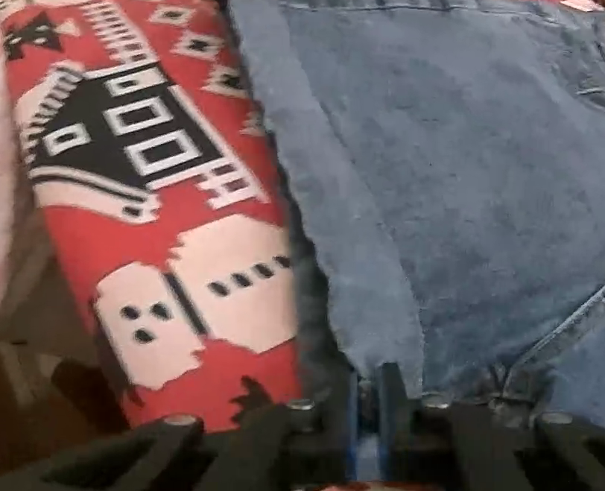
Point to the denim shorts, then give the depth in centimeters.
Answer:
[571,203], 24.7 centimeters

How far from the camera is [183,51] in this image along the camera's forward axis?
30.5cm

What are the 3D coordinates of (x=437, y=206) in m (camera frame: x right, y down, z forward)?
(0.058, -0.017, 0.235)

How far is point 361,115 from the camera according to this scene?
270mm

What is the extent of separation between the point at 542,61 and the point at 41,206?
1.018ft

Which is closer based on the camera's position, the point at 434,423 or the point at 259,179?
the point at 434,423

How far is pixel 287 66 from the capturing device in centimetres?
28.2

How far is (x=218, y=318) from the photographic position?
19.4 cm

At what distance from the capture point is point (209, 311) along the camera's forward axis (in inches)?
7.72

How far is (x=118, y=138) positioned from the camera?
0.249 meters

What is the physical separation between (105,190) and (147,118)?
0.052m

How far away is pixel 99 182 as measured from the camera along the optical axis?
0.228 metres

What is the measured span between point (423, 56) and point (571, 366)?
0.204 meters

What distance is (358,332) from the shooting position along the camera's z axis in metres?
0.174

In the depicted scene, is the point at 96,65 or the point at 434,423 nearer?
the point at 434,423

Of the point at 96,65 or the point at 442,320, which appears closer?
the point at 442,320

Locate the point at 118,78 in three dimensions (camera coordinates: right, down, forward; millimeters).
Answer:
(-101, -90, 280)

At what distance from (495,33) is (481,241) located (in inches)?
7.34
